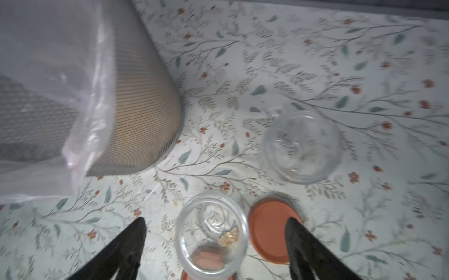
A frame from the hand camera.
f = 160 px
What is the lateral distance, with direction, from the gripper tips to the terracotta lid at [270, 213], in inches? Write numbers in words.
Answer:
right three inches
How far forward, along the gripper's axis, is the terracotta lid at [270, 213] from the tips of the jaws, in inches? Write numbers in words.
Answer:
four inches
